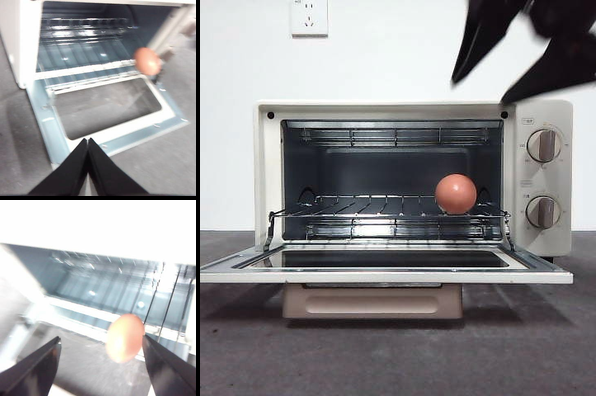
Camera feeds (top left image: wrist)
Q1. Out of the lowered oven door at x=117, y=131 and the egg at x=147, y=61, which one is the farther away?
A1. the egg

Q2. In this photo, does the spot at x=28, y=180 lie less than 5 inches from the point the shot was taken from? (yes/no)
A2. no

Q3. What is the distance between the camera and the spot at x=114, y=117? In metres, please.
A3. roughly 0.393 metres

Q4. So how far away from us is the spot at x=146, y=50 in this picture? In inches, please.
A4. roughly 15.9 inches

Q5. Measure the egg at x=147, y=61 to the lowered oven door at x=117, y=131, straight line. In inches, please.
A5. roughly 6.4 inches

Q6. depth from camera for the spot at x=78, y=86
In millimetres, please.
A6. roughly 371 millimetres

